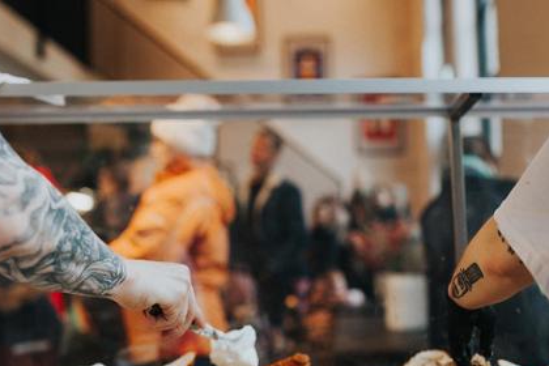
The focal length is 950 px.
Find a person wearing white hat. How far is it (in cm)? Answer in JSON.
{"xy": [183, 222], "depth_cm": 342.3}
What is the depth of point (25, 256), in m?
1.751
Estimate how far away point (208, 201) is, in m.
3.563
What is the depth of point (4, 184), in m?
1.701
